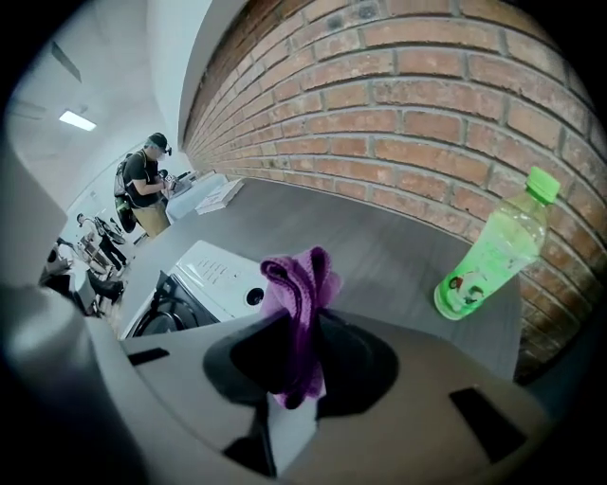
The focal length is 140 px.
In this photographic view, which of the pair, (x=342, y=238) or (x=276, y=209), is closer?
(x=342, y=238)

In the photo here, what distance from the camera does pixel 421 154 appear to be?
20.4 centimetres

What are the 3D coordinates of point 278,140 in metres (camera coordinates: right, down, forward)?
(-0.084, -0.364, 0.460)

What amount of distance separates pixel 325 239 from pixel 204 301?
0.830 feet

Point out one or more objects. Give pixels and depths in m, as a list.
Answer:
- small black knob (252, 296): 0.155 m
- purple cloth (299, 284): 0.099 m

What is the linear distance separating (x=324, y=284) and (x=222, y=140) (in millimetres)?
1143

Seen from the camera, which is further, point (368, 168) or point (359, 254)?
point (368, 168)

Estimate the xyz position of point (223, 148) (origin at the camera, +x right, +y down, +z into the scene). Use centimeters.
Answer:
(-56.3, -66.5, 85.7)

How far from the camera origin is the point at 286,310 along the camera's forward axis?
0.099m

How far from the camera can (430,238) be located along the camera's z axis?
24.6 cm

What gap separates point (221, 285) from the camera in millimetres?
173

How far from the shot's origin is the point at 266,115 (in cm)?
40.9

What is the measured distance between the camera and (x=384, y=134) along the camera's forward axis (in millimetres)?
233

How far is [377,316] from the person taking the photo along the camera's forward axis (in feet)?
0.589

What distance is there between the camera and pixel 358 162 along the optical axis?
31.8 cm

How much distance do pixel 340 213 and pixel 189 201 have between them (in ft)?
4.233

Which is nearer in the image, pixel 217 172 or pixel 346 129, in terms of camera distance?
pixel 346 129

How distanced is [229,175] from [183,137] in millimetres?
1943
